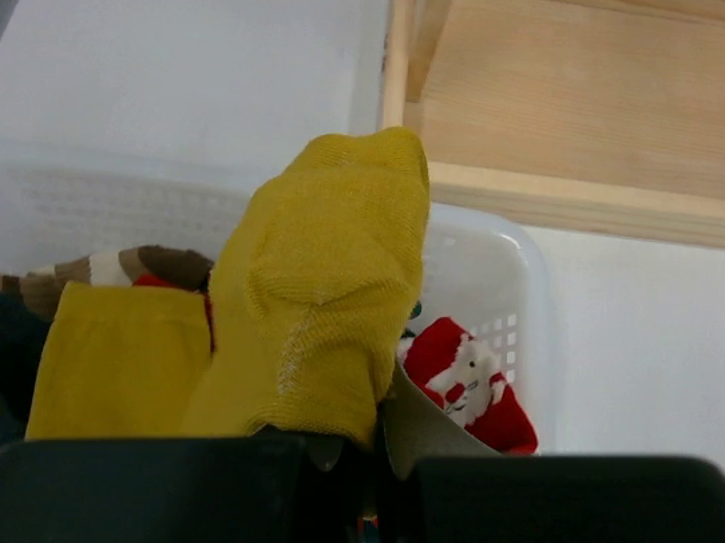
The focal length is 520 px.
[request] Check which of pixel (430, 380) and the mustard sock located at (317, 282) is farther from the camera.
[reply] pixel (430, 380)
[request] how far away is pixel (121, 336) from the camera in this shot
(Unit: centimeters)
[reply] 24.4 centimeters
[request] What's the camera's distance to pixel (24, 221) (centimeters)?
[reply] 31.2 centimeters
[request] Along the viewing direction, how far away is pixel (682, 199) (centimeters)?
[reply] 36.7 centimeters
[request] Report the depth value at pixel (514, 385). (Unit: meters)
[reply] 0.268 meters
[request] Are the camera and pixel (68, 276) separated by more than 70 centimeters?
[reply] no
